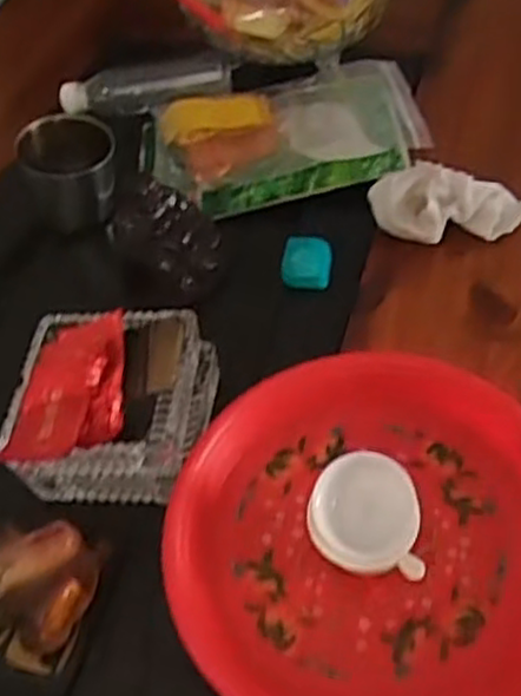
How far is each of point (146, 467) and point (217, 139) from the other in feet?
1.251

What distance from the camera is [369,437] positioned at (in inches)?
23.97

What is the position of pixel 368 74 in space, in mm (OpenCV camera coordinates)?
(112, -283, 844)

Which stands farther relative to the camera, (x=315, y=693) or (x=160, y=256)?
(x=160, y=256)

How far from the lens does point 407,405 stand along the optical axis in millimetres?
600

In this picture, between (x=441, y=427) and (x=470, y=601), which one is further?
(x=441, y=427)

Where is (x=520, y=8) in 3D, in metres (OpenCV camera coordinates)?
(0.337, -0.438, 1.034)

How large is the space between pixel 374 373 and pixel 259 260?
214 mm

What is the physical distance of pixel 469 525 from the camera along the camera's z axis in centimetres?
55.3

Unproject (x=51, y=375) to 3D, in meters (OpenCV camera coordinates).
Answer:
(-0.146, 0.018, 0.604)

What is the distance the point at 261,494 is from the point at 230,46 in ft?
1.547

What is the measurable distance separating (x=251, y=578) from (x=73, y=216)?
0.392 metres

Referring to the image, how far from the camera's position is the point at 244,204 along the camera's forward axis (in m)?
0.782

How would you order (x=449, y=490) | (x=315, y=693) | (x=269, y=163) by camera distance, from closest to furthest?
(x=315, y=693) → (x=449, y=490) → (x=269, y=163)

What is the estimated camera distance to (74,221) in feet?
2.597

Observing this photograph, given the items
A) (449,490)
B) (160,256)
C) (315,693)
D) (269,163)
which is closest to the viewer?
(315,693)

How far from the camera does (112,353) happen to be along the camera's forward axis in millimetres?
612

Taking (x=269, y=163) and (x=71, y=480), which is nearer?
(x=71, y=480)

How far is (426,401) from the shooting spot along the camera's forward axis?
59.8 centimetres

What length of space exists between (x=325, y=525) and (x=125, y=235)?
317 millimetres

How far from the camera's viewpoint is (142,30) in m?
1.028

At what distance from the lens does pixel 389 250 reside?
722 mm

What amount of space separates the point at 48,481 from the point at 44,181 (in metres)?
0.276
